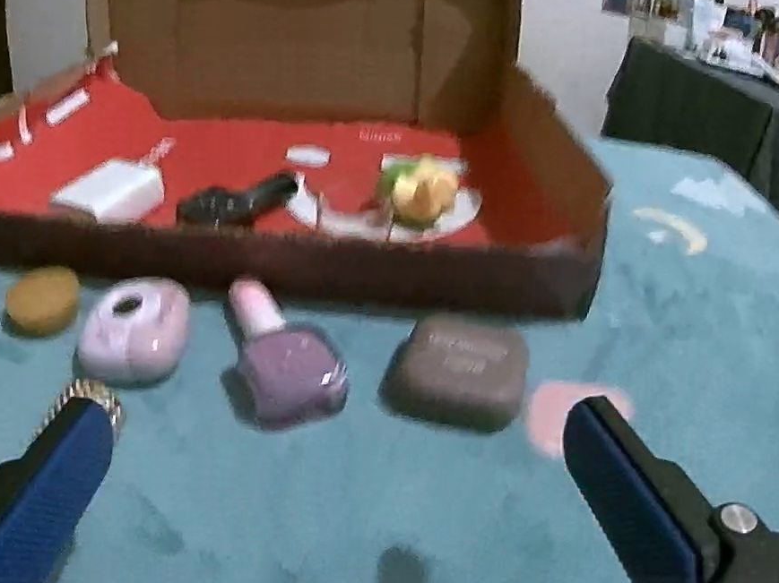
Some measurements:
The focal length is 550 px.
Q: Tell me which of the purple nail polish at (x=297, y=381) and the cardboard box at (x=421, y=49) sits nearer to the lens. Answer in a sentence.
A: That's the purple nail polish.
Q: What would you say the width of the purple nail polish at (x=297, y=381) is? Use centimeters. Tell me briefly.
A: Around 3.3 cm across.
